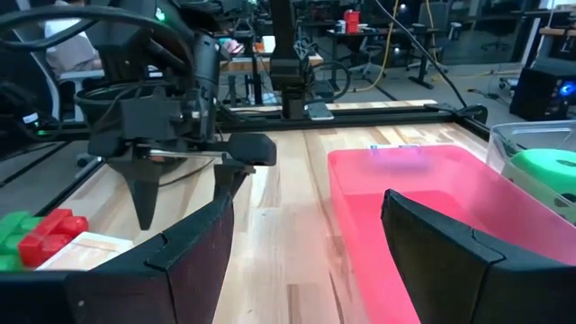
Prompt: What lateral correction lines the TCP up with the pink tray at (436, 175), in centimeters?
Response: right: 19.9

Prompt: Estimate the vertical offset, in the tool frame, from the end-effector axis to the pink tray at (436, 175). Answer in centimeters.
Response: down: 10.9

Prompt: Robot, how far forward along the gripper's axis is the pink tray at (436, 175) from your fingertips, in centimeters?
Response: 27.8

